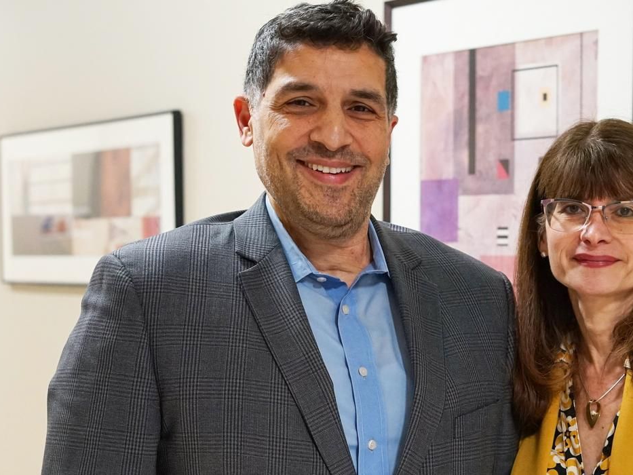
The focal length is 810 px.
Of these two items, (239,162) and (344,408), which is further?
(239,162)

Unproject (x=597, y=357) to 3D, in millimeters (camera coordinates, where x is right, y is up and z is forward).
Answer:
(516, -220, 1486)

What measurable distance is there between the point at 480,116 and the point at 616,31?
15.2 inches

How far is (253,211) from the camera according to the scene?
5.01 ft

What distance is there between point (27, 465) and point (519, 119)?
7.59ft

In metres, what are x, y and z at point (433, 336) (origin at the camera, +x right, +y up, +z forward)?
(0.21, -0.18, 1.48)

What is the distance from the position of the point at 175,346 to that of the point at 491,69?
3.76 feet

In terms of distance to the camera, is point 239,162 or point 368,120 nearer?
point 368,120

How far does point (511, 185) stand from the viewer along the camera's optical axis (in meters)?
2.02

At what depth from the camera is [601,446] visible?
1.41 meters

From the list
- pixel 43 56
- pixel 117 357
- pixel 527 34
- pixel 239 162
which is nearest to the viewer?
pixel 117 357

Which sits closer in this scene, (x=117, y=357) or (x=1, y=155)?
(x=117, y=357)

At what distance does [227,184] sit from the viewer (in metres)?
2.56

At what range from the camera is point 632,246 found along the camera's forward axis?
4.50 ft

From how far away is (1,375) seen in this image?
10.8 ft

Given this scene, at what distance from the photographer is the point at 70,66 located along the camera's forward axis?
2998mm

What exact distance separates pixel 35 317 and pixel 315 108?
2.08 metres

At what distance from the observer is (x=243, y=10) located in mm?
2517

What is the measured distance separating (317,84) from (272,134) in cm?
12

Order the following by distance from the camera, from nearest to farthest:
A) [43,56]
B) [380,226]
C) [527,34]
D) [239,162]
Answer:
[380,226], [527,34], [239,162], [43,56]

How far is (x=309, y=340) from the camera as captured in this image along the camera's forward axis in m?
1.36

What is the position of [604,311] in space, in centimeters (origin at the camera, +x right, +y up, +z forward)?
(52, -13, 145)

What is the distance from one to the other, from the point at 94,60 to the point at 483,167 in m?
1.56
